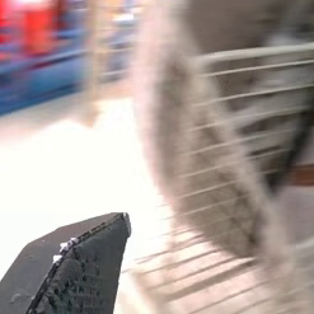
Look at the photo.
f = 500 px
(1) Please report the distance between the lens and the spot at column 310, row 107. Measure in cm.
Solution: 23.2 centimeters.
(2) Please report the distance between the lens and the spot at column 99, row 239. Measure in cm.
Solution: 8.8 centimeters.
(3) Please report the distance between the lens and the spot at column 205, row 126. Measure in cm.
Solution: 23.0 centimeters.
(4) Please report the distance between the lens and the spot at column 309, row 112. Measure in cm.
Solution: 23.2 centimeters.
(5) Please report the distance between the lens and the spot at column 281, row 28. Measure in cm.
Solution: 22.2 centimeters.
